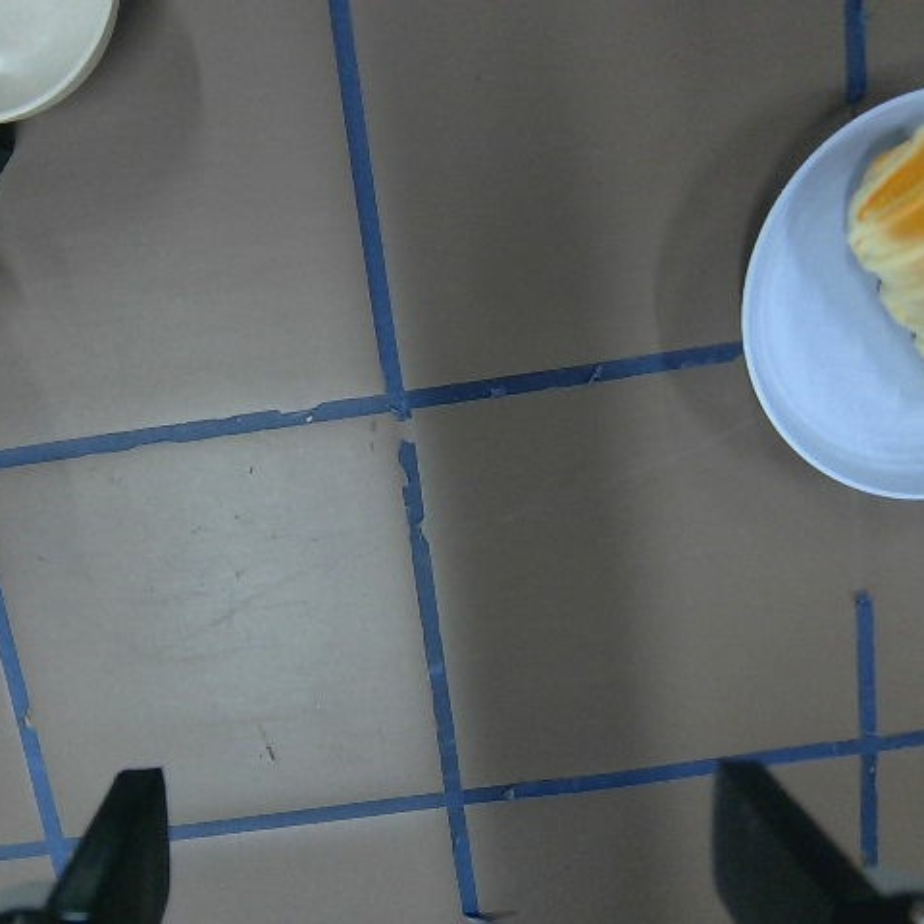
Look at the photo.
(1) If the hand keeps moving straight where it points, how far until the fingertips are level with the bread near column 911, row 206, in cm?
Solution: 25.8 centimetres
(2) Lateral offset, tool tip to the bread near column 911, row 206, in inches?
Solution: 9.3 inches right
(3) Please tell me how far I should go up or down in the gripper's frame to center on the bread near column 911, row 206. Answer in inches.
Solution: 5.8 inches up
